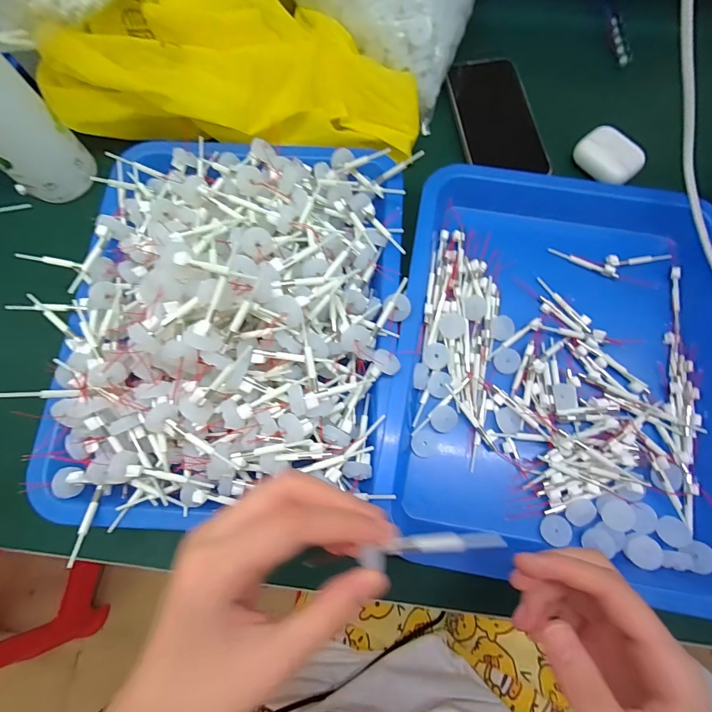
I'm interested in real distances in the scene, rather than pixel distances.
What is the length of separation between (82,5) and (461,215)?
34.2cm

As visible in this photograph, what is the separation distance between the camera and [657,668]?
15.4cm

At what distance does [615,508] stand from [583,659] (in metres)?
0.145

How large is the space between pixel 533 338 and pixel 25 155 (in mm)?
458

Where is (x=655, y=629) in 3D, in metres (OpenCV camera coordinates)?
(0.137, 0.125, 0.161)

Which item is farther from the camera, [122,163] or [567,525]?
[122,163]

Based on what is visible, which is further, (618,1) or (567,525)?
(618,1)

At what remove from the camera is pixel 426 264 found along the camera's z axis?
31.8 centimetres

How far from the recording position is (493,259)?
0.336m

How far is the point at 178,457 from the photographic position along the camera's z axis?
0.871 feet

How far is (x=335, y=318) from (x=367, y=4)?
287 mm

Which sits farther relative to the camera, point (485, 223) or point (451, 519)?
point (485, 223)

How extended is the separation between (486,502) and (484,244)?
22.2cm

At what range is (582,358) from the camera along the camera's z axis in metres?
0.302

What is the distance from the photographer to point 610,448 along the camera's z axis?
275 mm

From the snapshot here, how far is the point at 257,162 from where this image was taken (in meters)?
0.338

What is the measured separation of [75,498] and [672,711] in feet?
1.189

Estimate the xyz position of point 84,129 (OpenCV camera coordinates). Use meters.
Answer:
(-0.253, -0.212, 0.372)

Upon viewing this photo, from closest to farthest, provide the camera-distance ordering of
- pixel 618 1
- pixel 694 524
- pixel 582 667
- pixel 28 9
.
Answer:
1. pixel 582 667
2. pixel 694 524
3. pixel 28 9
4. pixel 618 1

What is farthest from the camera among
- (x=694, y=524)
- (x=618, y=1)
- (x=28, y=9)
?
(x=618, y=1)

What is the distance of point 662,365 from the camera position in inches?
11.89

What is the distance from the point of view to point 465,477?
0.285 meters

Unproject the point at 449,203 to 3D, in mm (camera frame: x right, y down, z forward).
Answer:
(88, -141, 349)
